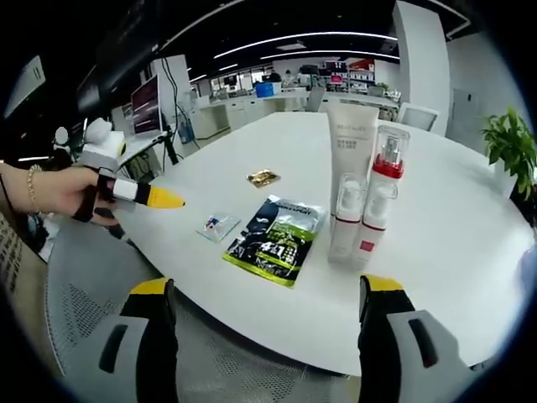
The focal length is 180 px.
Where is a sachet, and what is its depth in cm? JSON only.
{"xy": [219, 226], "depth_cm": 30.7}
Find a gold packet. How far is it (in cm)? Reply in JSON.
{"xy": [263, 176], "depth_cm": 42.4}
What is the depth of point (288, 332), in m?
0.154
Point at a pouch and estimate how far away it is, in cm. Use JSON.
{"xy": [276, 239], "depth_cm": 26.1}
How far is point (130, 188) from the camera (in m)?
0.174
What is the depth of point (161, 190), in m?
0.200
